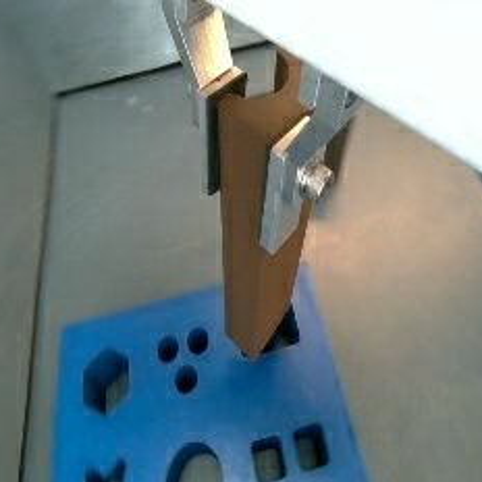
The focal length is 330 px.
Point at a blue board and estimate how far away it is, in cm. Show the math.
Position in the image: (144, 391)
Edges: (59, 398), (343, 398)
Apparent size = 343 − 59 = 284 px
Physical size ≈ 23.0 cm
Distance = focal length × physical size ÷ apparent size = 330 × 23.0 ÷ 284 = 26.7 cm
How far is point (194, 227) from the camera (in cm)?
38.8
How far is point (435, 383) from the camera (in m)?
0.299
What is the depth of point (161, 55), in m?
0.505
